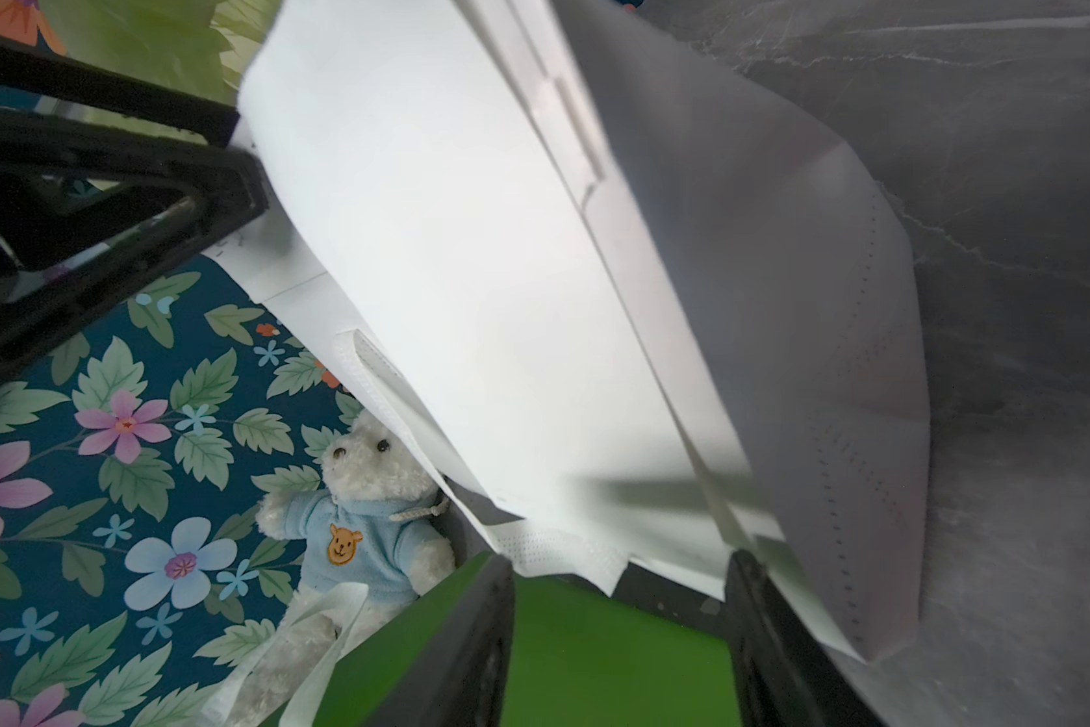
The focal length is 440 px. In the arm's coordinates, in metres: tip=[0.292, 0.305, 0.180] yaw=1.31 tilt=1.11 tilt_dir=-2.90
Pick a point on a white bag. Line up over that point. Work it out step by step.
White bag: pixel (607, 257)
Where the gripper would land: (865, 563)
Error right in the image ≈ 0.038 m, after correcting for the viewing angle (in raw pixels, the point is left of the landing spot)
Error up in the image ≈ 0.041 m
Image right, in the arm's axes = (cos(yaw), sin(yaw)) = (cos(1.31), sin(1.31)) = (0.258, 0.966)
Image up, in the arm's axes = (-sin(yaw), cos(yaw)) = (-0.966, 0.258)
Move = error right · image right + error up · image up = 0.038 · (0.258, 0.966) + 0.041 · (-0.966, 0.258) = (-0.030, 0.047) m
New position = tip + move = (0.292, 0.305) + (-0.030, 0.047) = (0.262, 0.352) m
Length of the move = √((-0.030)² + 0.047²) = 0.056 m
Already lined up (within 0.02 m)? 0.056 ≥ 0.02, so no
